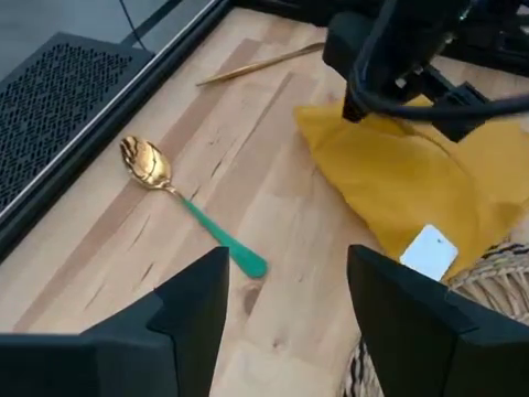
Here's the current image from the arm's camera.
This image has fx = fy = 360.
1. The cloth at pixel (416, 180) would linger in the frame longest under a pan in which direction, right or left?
right
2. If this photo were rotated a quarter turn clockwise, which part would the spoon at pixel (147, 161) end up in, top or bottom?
top
